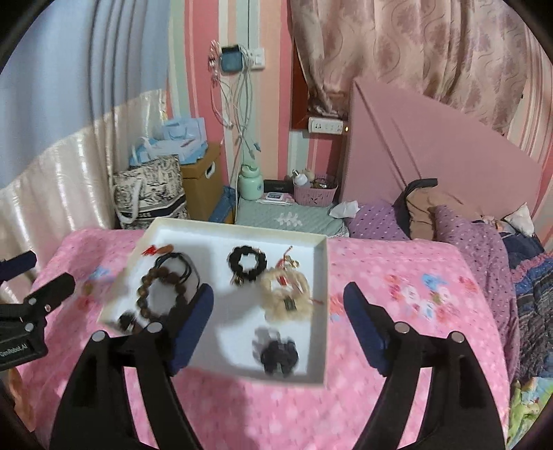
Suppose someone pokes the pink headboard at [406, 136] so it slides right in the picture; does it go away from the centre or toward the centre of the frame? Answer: Away from the centre
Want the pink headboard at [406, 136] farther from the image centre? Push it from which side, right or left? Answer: Left
